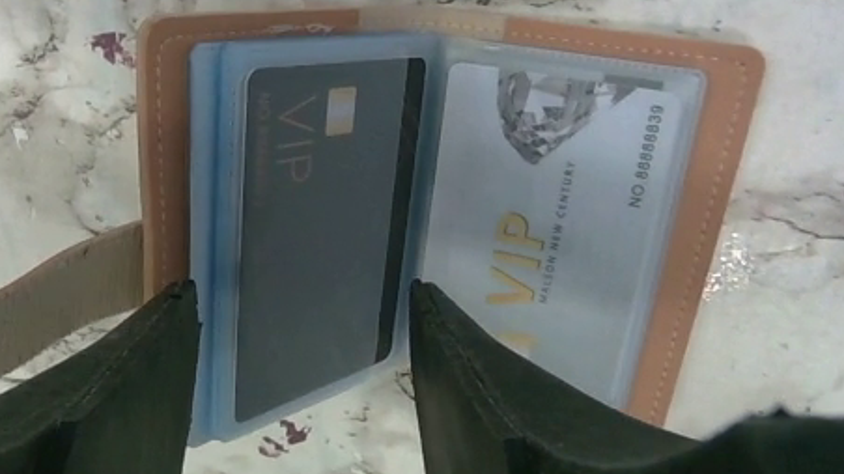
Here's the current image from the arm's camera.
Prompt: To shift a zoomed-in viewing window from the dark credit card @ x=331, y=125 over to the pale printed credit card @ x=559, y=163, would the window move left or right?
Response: Right

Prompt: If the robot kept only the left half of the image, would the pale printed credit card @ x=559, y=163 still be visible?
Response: No

